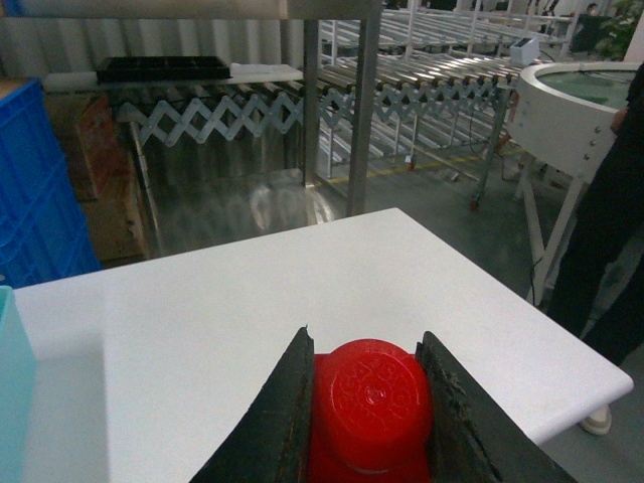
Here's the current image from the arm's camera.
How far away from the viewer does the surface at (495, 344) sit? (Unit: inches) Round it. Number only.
21
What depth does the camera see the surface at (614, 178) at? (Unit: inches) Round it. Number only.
43
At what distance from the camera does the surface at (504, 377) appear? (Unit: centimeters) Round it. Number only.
48
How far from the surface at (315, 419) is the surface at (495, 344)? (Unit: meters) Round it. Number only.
0.50
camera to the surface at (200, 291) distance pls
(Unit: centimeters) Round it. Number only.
60
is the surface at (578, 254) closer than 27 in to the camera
no
